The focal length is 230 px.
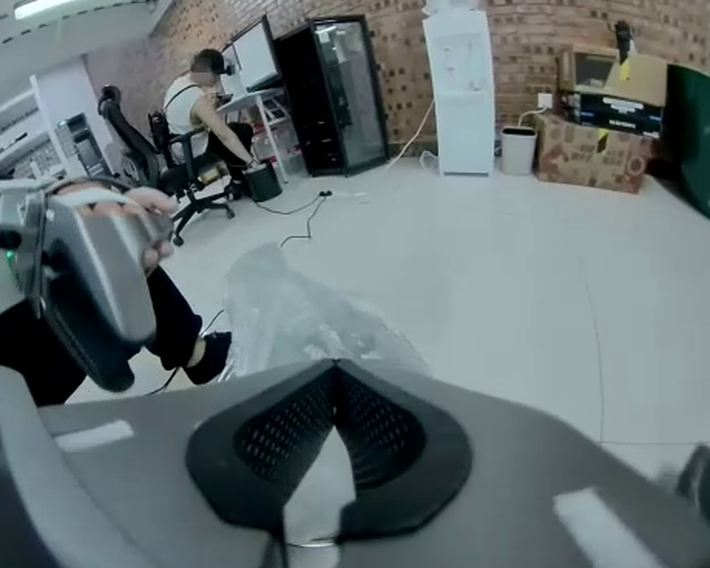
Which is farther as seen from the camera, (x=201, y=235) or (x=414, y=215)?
(x=201, y=235)

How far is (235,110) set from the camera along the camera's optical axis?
59.42 inches

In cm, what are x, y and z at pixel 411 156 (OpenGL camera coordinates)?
(44.0, 94.4, -156.8)

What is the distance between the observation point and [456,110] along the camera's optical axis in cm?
93.9

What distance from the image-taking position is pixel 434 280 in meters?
0.701

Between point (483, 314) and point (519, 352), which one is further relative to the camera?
point (483, 314)

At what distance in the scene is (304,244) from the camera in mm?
988

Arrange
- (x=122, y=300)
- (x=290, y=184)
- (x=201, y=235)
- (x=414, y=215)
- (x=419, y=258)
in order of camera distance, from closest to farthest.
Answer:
(x=122, y=300) < (x=419, y=258) < (x=414, y=215) < (x=201, y=235) < (x=290, y=184)

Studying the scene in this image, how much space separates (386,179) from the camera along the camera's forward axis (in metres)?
1.329

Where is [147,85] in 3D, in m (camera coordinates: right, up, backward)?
(-3.266, 3.000, -2.001)

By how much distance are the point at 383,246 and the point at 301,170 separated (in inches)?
56.90

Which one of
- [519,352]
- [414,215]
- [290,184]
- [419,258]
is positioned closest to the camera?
[519,352]

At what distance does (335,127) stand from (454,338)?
1.426 meters

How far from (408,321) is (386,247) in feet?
1.099

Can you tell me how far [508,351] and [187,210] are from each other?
1.907 meters

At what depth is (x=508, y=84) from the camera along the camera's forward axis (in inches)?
37.92

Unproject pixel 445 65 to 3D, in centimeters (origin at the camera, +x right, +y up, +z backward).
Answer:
(46.4, 102.4, -79.4)

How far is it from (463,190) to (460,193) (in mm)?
35

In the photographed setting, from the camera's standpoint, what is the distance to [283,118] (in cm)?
150.3

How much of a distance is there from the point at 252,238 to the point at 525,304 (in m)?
1.186

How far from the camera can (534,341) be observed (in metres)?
0.492

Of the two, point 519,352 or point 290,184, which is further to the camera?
point 290,184

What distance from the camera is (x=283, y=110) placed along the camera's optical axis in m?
1.514
